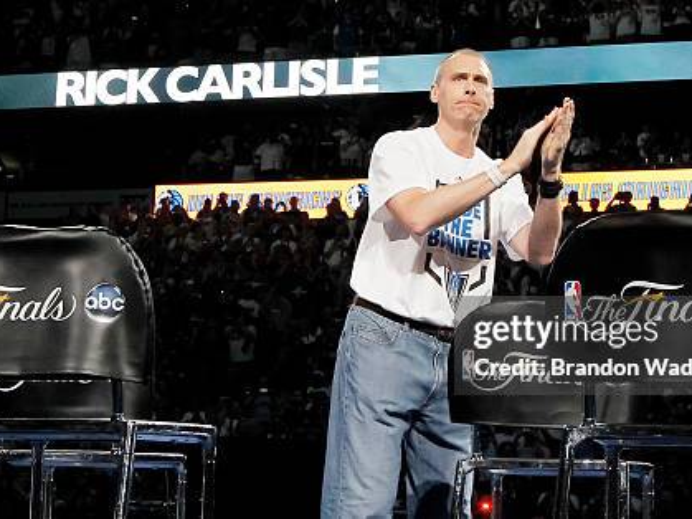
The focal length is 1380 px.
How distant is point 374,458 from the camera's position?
3.39 meters

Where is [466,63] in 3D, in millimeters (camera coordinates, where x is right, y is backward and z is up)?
(306, -3506, 496)

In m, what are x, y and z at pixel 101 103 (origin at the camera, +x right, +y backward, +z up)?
(-3.25, -18.48, 2.08)

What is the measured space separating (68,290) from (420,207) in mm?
862

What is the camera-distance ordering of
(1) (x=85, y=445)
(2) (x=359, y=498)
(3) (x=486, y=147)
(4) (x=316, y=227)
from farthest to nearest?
(3) (x=486, y=147), (4) (x=316, y=227), (1) (x=85, y=445), (2) (x=359, y=498)

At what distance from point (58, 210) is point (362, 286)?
50.6 feet

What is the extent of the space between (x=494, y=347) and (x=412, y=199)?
57 cm

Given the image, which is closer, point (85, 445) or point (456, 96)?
point (456, 96)

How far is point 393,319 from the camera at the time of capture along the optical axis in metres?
3.47

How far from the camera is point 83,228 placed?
3385mm

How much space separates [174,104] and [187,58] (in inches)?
27.6

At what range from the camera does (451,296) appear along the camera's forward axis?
353cm

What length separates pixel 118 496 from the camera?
3.17 meters

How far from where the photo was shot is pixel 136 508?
13.4 feet

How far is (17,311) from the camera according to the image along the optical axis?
330cm

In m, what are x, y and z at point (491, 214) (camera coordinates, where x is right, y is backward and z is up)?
(0.38, -3.65, 0.12)

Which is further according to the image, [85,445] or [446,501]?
[85,445]

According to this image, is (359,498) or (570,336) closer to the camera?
(570,336)

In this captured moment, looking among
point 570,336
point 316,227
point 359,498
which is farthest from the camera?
point 316,227

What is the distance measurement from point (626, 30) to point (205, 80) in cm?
543

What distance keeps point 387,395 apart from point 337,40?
14830 mm

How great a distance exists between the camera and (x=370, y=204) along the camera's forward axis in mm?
3554

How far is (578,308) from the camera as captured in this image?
274cm
